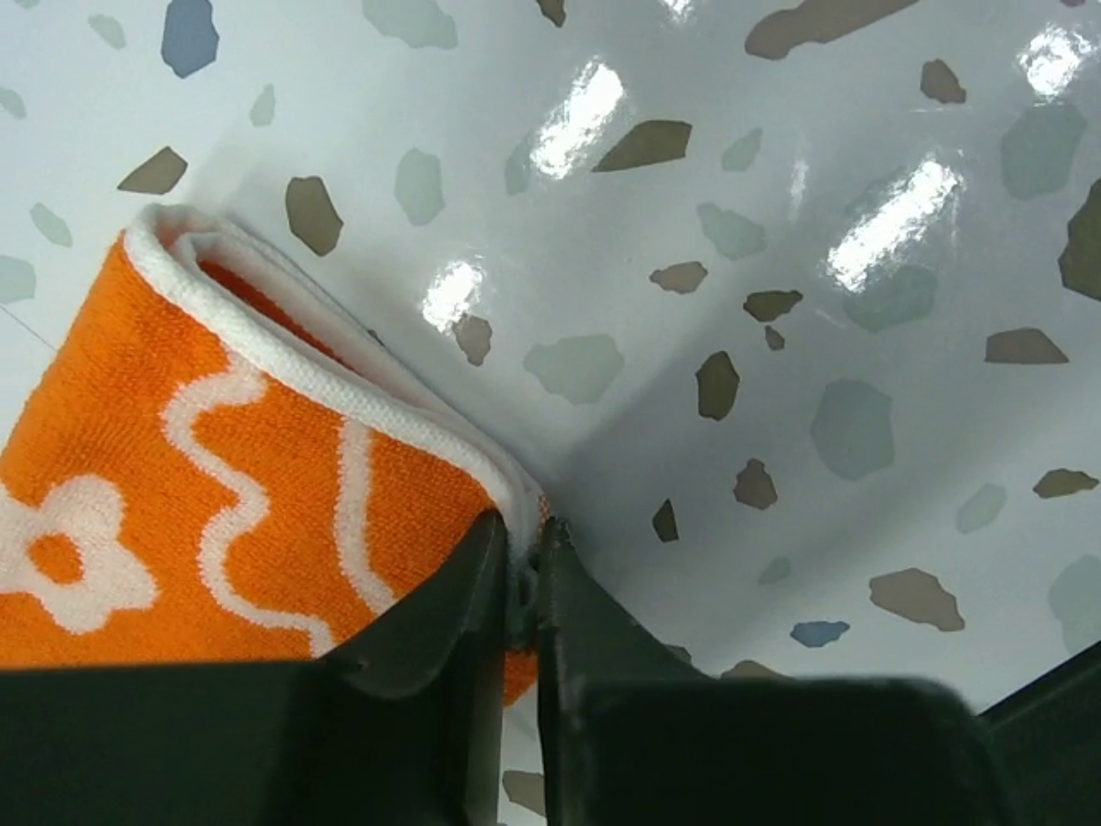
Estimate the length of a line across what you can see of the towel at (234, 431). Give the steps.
True span ≈ 10.4 cm
Endpoints: (11, 438), (472, 425)
Span in the image = √((472 - 11)² + (438 - 425)²) = 461 px
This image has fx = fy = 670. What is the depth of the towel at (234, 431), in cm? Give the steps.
Depth = focal length · true span / span in the image = 670 · 10.4 / 461 = 15.1 cm
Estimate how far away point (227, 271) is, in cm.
13.5
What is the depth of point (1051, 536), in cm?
13.0
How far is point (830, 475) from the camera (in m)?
0.135
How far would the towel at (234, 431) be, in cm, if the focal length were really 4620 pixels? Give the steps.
Depth = focal length · true span / span in the image = 4620 · 10.4 / 461 = 104.2 cm
